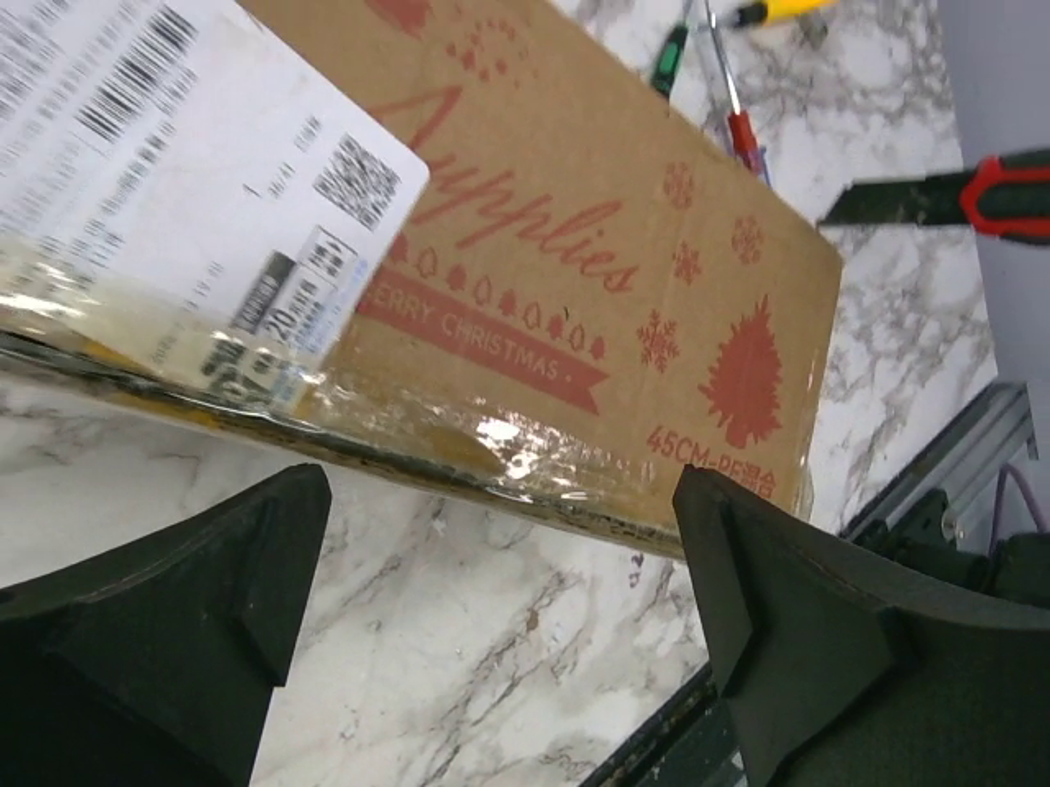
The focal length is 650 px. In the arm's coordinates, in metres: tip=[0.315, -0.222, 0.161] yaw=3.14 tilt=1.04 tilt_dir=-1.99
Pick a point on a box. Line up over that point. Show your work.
Box: at (596, 312)
Where the gripper would land: (460, 477)
Gap right in the picture: about 0.044 m
Gap up in the picture: about 0.047 m
Picture right, in the arm's axes = (cos(yaw), sin(yaw)) = (cos(3.14), sin(3.14)) = (-1.000, 0.002)
Picture up, in the arm's axes = (-sin(yaw), cos(yaw)) = (-0.002, -1.000)
Move = gap right * picture right + gap up * picture up = 0.044 * (-1.000, 0.002) + 0.047 * (-0.002, -1.000) = (-0.044, -0.047) m
Target = tip + move = (0.315, -0.222) + (-0.044, -0.047) = (0.271, -0.269) m
Distance to move = sqrt((-0.044)^2 + (-0.047)^2) = 0.064 m
Lined up to begin with (within 0.02 m)? 0.064 >= 0.02, so no
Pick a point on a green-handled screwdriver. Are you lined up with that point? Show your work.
Green-handled screwdriver: at (668, 61)
Where the gripper would land: (460, 477)
Gap right in the picture: about 0.191 m
Gap up in the picture: about 0.223 m
Picture right, in the arm's axes = (cos(yaw), sin(yaw)) = (cos(3.14), sin(3.14)) = (-1.000, 0.002)
Picture up, in the arm's axes = (-sin(yaw), cos(yaw)) = (-0.002, -1.000)
Move = gap right * picture right + gap up * picture up = 0.191 * (-1.000, 0.002) + 0.223 * (-0.002, -1.000) = (-0.191, -0.223) m
Target = tip + move = (0.315, -0.222) + (-0.191, -0.223) = (0.124, -0.445) m
Distance to move = sqrt((-0.191)^2 + (-0.223)^2) = 0.294 m
Lined up (within 0.02 m)? 0.294 >= 0.02, so no
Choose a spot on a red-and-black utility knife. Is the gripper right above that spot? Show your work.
Red-and-black utility knife: at (1001, 197)
Where the gripper would land: (460, 477)
Gap right in the picture: about 0.166 m
Gap up in the picture: about 0.088 m
Picture right, in the arm's axes = (cos(yaw), sin(yaw)) = (cos(3.14), sin(3.14)) = (-1.000, 0.002)
Picture up, in the arm's axes = (-sin(yaw), cos(yaw)) = (-0.002, -1.000)
Move = gap right * picture right + gap up * picture up = 0.166 * (-1.000, 0.002) + 0.088 * (-0.002, -1.000) = (-0.166, -0.088) m
Target = tip + move = (0.315, -0.222) + (-0.166, -0.088) = (0.149, -0.310) m
Distance to move = sqrt((-0.166)^2 + (-0.088)^2) = 0.188 m
Lined up (within 0.02 m)? 0.188 >= 0.02, so no
